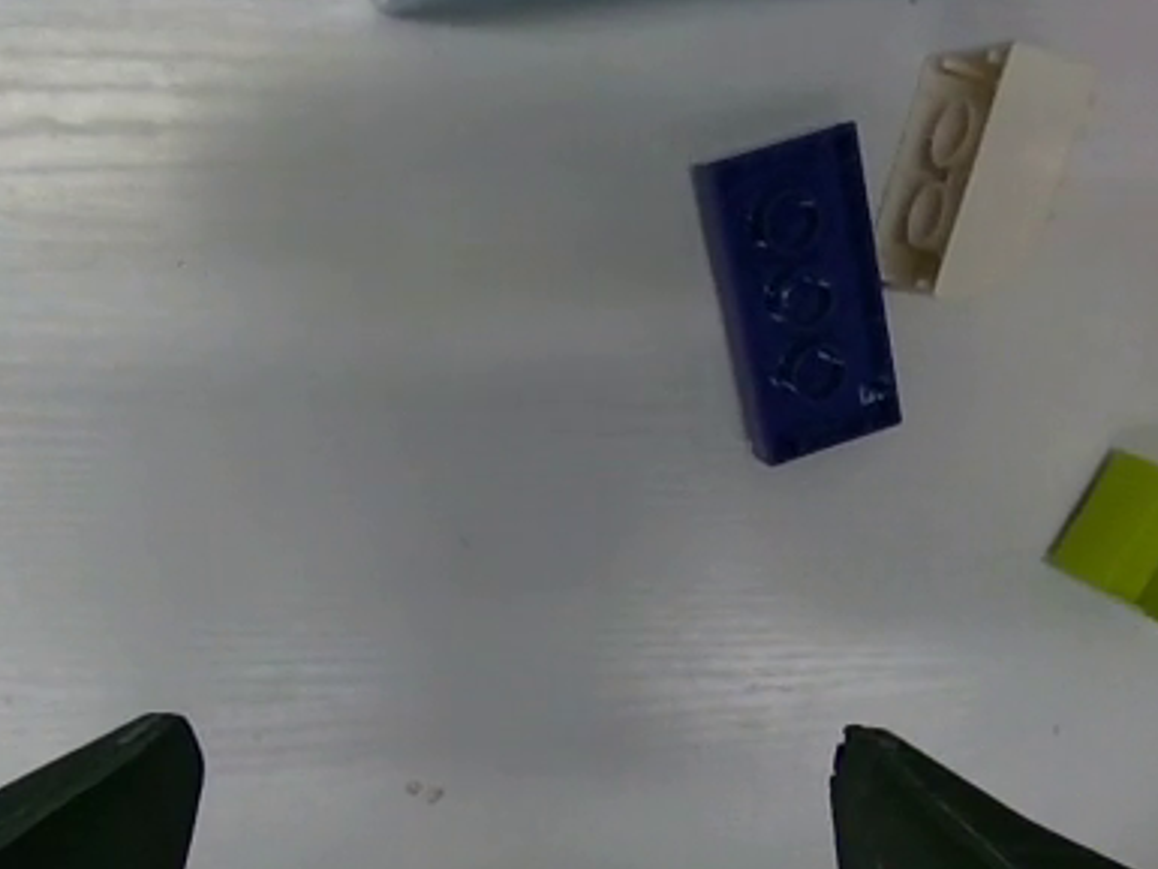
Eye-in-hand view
Which way, right or left in the camera view, would the blue brick @ (783,205) need to slide to close the horizontal gap with the lime green brick @ (1138,506)?
right
If we keep only the pixel columns to the left of the blue brick @ (783,205)'s center, is the lime green brick @ (1138,506)'s center kept?
no
